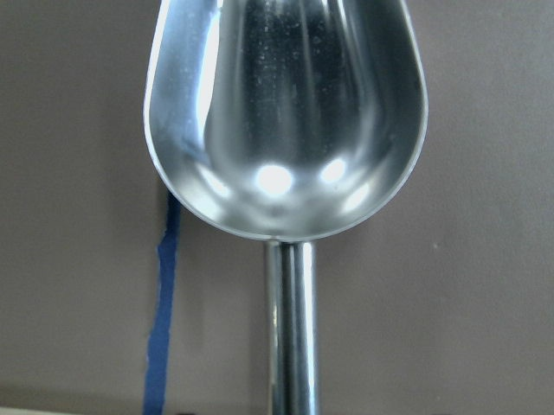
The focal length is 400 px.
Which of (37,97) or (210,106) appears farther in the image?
(37,97)

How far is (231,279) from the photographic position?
187 millimetres

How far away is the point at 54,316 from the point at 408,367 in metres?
0.169

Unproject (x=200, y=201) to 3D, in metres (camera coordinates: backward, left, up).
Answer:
(-0.130, 0.025, 0.001)

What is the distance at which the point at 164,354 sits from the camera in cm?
18.9

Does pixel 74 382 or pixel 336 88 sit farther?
pixel 74 382

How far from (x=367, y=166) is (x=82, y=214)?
13.3cm

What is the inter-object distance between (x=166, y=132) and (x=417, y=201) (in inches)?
4.55

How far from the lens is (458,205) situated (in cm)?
18.4

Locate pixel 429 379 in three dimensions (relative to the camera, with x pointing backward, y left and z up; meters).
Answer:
(-0.188, -0.071, -0.082)

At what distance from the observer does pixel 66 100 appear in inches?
7.29

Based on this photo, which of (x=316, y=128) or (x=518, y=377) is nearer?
(x=316, y=128)

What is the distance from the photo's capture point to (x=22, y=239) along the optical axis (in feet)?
0.619

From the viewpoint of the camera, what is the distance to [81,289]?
18.9 centimetres

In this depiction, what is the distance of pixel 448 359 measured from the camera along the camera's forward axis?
0.187 m

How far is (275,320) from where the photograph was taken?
0.481 feet

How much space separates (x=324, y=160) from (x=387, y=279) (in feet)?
0.247

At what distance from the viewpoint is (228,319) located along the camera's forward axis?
18.8cm

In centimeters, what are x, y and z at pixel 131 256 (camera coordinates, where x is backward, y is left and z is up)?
(-18.8, 6.9, -2.4)

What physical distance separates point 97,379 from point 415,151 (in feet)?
0.578
